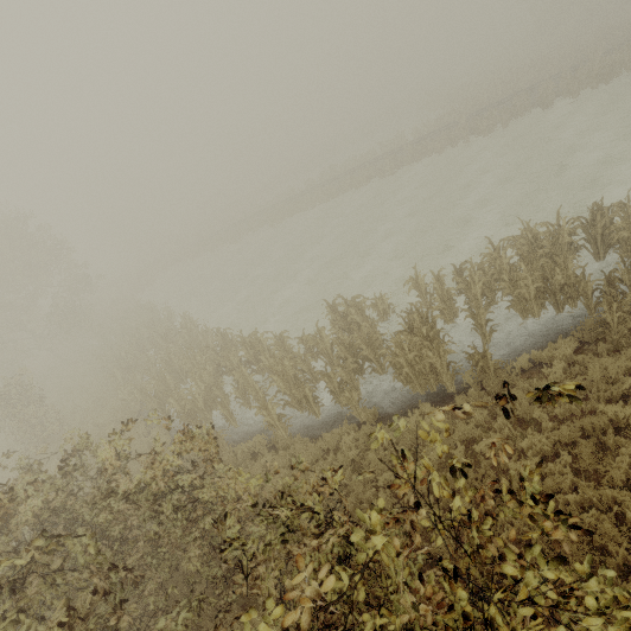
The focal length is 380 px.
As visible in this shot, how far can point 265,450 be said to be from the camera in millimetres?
10977

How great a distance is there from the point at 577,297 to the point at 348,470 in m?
7.42

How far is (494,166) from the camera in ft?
77.3

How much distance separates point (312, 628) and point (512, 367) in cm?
762

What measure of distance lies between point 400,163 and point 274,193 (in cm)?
3210

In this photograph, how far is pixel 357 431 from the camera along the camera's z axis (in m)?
9.90

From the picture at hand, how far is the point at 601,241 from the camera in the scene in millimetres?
10704

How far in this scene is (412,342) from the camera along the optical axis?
375 inches

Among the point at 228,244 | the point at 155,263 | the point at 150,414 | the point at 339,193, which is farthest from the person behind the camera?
the point at 155,263

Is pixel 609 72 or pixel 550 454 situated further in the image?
pixel 609 72

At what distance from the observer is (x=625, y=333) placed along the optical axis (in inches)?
332

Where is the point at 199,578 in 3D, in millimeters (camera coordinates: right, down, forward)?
(-2478, 5651, 8206)

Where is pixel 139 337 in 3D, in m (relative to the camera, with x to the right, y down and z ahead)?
(-10.80, 1.35, 23.58)

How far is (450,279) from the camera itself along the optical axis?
15150 millimetres

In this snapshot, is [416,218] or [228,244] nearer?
[416,218]

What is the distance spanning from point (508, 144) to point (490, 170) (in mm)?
4093

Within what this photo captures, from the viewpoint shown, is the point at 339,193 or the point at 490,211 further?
the point at 339,193

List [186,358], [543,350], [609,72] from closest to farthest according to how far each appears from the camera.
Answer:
[543,350] < [186,358] < [609,72]

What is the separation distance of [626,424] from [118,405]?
1930cm
